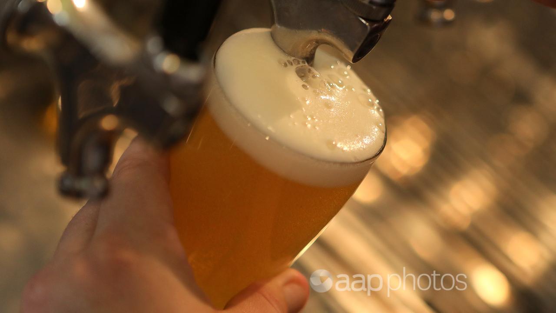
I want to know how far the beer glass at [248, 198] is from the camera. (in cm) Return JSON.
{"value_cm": 39.5}
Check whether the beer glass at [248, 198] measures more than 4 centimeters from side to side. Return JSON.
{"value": true}
